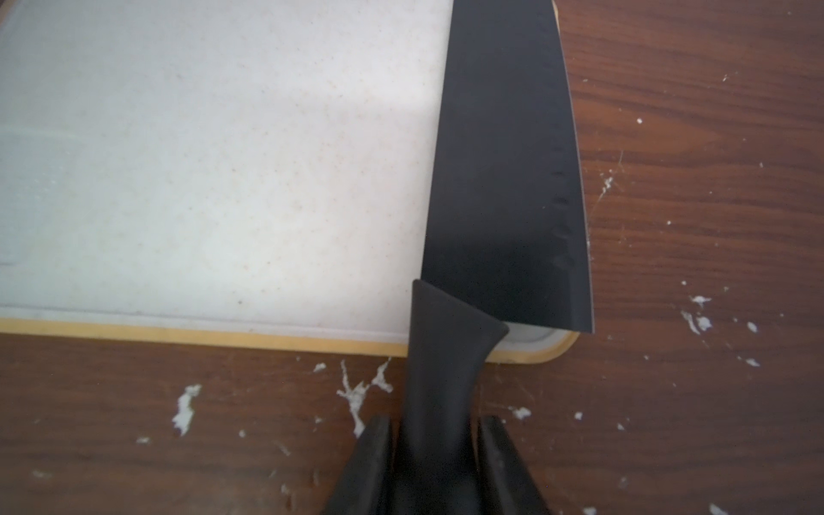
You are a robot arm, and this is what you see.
Q: how far to the board @ (222, 155) from the fingertips
A: approximately 131 mm
Q: Give me the in-plane correction for aiming the gripper at the knife @ (504, 179).
A: 37 mm to the right, 59 mm up
Q: With 100 mm more along my pointing direction, would I still be short of the knife @ (504, 179)? (Y/N)
A: N
